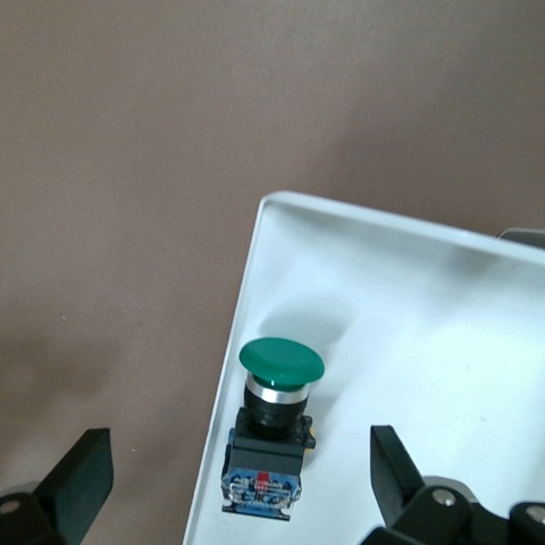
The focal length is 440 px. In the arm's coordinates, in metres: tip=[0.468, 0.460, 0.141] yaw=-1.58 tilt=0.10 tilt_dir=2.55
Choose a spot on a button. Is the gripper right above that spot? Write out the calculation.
Button: at (273, 426)
Spot straight below the gripper: (245, 407)
Offset right in the picture ≈ 0.011 m
Offset up in the picture ≈ -0.007 m
Picture right, in the arm's axes = (cos(yaw), sin(yaw)) = (cos(-1.58), sin(-1.58)) = (-0.009, -1.000)
Picture up, in the arm's axes = (-sin(yaw), cos(yaw)) = (1.000, -0.009)
Move = offset right · picture right + offset up · picture up = 0.011 · (-0.009, -1.000) + (-0.007) · (1.000, -0.009) = (-0.007, -0.011) m
New position = tip + move = (0.468, 0.460) + (-0.007, -0.011) = (0.461, 0.449) m
Length of the move = √((-0.007)² + (-0.011)²) = 0.013 m
Lined up (within 0.02 m)? 0.013 < 0.02, so yes
